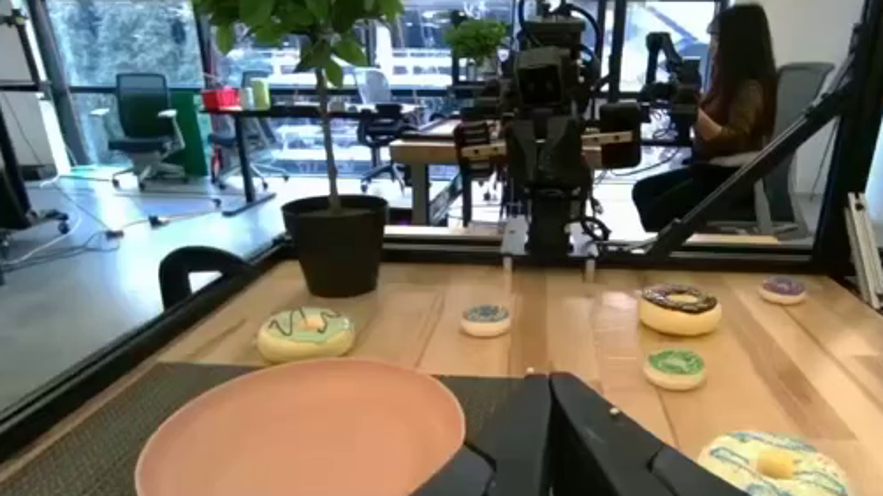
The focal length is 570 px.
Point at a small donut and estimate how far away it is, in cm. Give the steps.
Position in the image: (681, 312)
Edges: (641, 305), (719, 315)
Size in pixels = √((719 - 641)² + (315 - 305)²) = 79 px
Physical size ≈ 7.5 cm
Depth = focal length · physical size / size in pixels = 570 · 7.5 / 79 = 54.1 cm
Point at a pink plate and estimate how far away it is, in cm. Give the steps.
Position in the image: (322, 431)
Edges: (153, 434), (463, 431)
Size in pixels = √((463 - 153)² + (434 - 431)²) = 310 px
Physical size ≈ 19.2 cm
Depth = focal length · physical size / size in pixels = 570 · 19.2 / 310 = 35.3 cm
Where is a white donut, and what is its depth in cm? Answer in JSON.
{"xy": [767, 463], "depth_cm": 33.3}
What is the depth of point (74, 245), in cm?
358.5
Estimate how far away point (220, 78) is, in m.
4.170
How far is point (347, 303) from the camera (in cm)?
63.2
